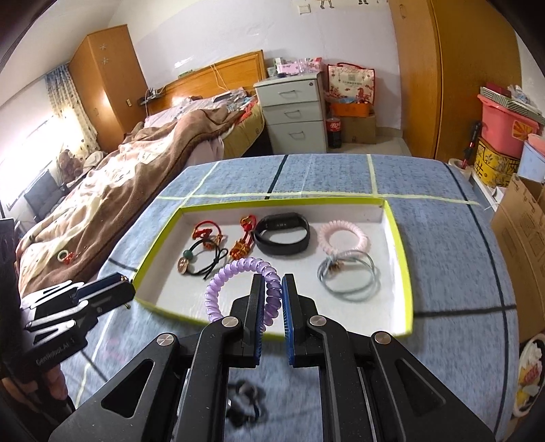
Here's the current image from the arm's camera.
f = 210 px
Question: Of point (173, 277) and point (119, 107), which has the smaller depth?
Answer: Point (173, 277)

Question: Of point (251, 50) and point (260, 384), which has the smaller depth?
Answer: Point (260, 384)

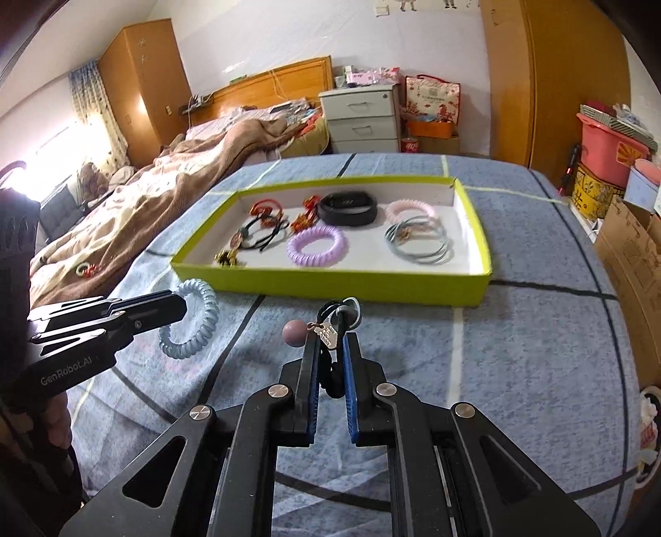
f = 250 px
Question: Of point (333, 195) and point (372, 133), which has the smaller depth?
Answer: Point (333, 195)

Question: Of point (412, 364) and point (510, 255), which has the smaller depth?
Answer: Point (412, 364)

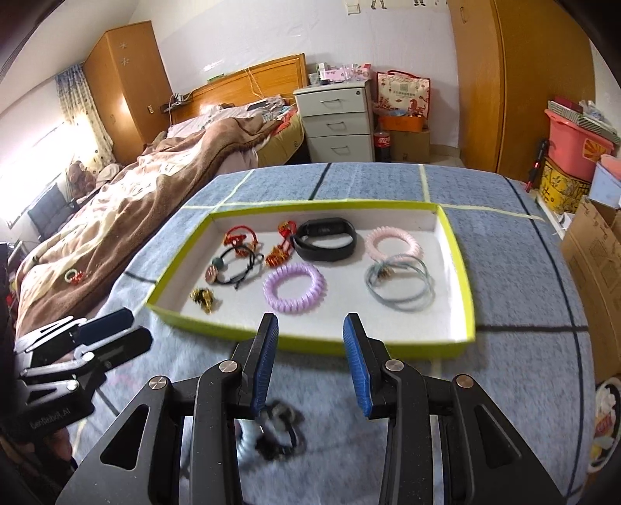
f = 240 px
Question: Of point (206, 78) and point (312, 337), which has the smaller depth?
Answer: Point (312, 337)

Question: Of point (131, 129) and point (491, 267), which has the smaller depth?
Answer: Point (491, 267)

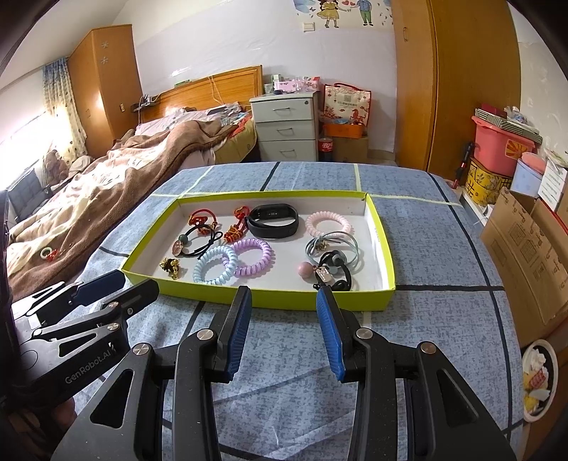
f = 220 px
Question: Of point (451, 306) and point (367, 132), which has the smaller depth?
Answer: Point (451, 306)

Question: Of point (202, 142) and point (163, 84), which has the smaller depth?
Answer: Point (202, 142)

